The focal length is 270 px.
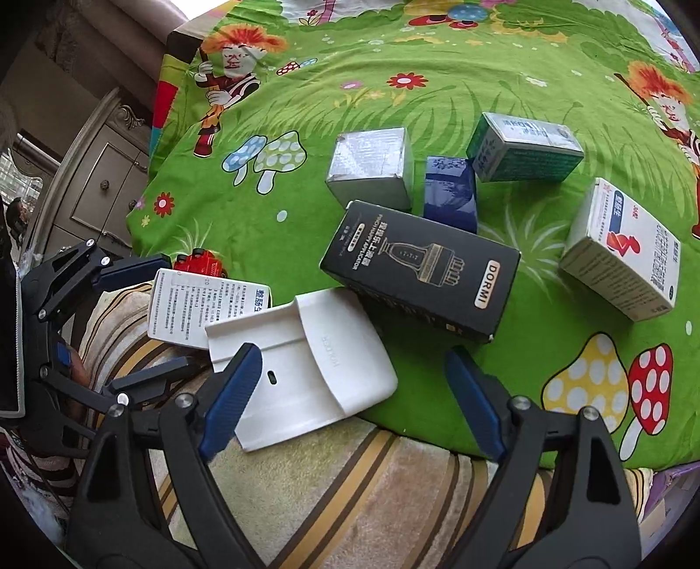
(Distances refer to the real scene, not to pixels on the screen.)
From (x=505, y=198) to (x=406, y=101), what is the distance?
12.4cm

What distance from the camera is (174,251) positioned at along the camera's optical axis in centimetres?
22.2

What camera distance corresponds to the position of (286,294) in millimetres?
173

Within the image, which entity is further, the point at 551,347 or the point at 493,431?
the point at 551,347

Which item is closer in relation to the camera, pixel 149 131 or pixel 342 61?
pixel 342 61

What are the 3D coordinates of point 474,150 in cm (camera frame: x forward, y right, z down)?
(12.4, 6.4, -6.5)

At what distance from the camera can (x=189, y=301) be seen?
0.396ft

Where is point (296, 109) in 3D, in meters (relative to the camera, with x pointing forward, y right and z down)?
(0.241, -0.060, -0.171)

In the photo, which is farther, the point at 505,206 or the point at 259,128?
the point at 259,128

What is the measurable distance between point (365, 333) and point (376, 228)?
5.0 centimetres

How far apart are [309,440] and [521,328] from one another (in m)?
0.118

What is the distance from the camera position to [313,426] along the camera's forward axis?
0.346ft

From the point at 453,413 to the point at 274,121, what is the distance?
0.973ft

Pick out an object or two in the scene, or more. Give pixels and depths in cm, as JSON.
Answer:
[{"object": "silver-grey box", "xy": [372, 169], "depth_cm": 13.9}, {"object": "white plastic tray", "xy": [306, 372], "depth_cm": 12.8}]

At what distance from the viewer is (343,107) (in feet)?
0.714

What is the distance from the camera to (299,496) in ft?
0.261

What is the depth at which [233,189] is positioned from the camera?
0.227m

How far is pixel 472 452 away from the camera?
0.106 metres
